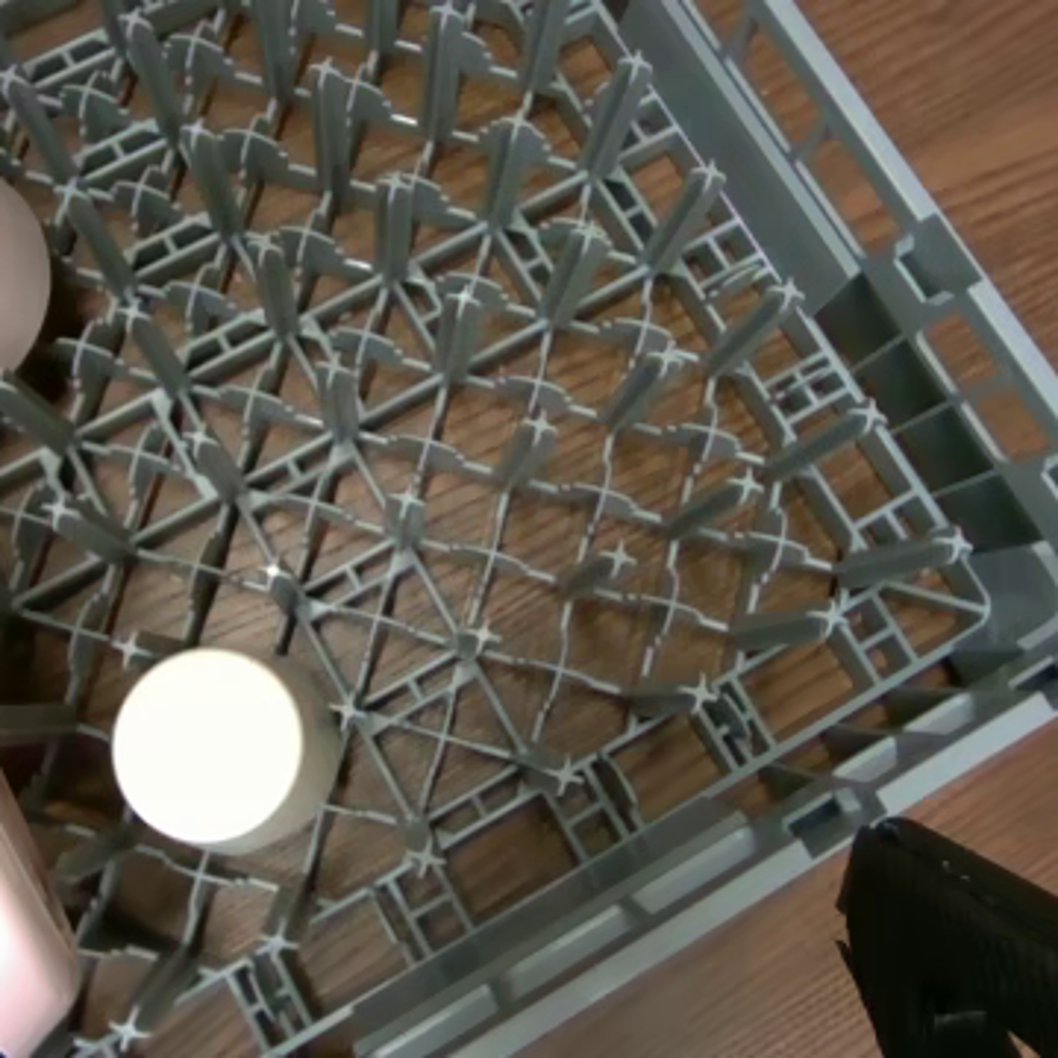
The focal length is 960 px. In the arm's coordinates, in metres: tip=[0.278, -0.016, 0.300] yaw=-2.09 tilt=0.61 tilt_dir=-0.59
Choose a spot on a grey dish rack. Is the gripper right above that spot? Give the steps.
Grey dish rack: pixel (545, 524)
Spot straight below the gripper: (366, 740)
Error right in the image ≈ 0.076 m
Error up in the image ≈ 0.091 m
Image right, in the arm's axes = (cos(yaw), sin(yaw)) = (cos(-2.09), sin(-2.09)) = (-0.496, -0.868)
Image up, in the arm's axes = (-sin(yaw), cos(yaw)) = (0.868, -0.496)
Move = error right × image right + error up × image up = 0.076 × (-0.496, -0.868) + 0.091 × (0.868, -0.496) = (0.041, -0.111) m
New position = tip + move = (0.278, -0.016) + (0.041, -0.111) = (0.319, -0.127) m
Distance to move = √(0.041² + (-0.111)²) = 0.118 m
Lined up (within 0.02 m)? 0.118 ≥ 0.02, so no
